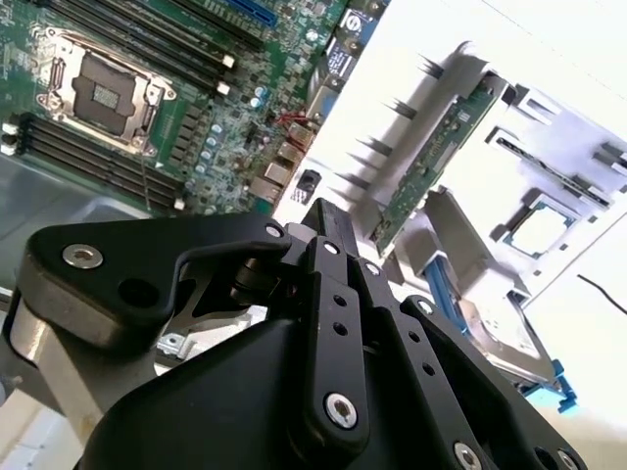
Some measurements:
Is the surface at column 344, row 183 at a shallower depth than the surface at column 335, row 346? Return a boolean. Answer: false
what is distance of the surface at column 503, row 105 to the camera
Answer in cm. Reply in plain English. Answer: Measured from the camera, the surface at column 503, row 105 is 27 centimetres away.
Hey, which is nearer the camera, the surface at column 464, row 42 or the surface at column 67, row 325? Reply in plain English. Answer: Checking the surface at column 464, row 42 against the surface at column 67, row 325, the one with less depth is the surface at column 67, row 325.
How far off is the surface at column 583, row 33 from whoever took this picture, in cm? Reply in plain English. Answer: Measured from the camera, the surface at column 583, row 33 is 31 centimetres away.
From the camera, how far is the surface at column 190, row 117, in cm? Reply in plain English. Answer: The z-distance from the camera to the surface at column 190, row 117 is 32 centimetres.
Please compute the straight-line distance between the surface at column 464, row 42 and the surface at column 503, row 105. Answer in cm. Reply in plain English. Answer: Going straight from the surface at column 464, row 42 to the surface at column 503, row 105 covers 8 centimetres.
